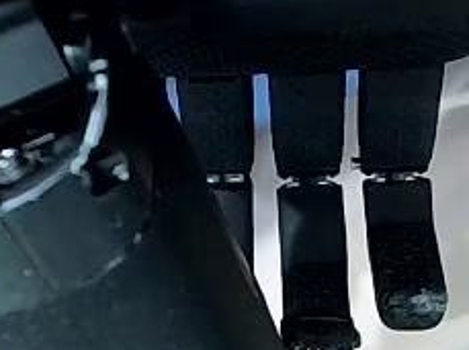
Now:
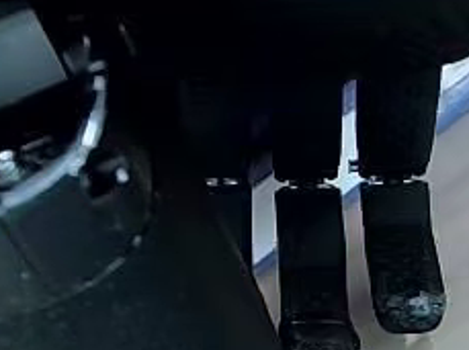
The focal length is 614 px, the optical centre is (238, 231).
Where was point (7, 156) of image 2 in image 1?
on the gripper
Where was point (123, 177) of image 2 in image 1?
on the gripper
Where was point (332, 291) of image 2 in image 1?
on the gripper
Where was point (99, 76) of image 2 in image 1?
on the gripper
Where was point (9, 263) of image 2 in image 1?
on the gripper
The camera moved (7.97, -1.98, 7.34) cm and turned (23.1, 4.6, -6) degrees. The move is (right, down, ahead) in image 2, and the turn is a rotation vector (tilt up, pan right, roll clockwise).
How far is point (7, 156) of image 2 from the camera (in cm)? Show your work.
In image 1: it moves with the camera, so can't triangulate
Estimated depth ≈ 5.7 cm
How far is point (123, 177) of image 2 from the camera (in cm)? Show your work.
In image 1: it moves with the camera, so can't triangulate
Estimated depth ≈ 5.7 cm
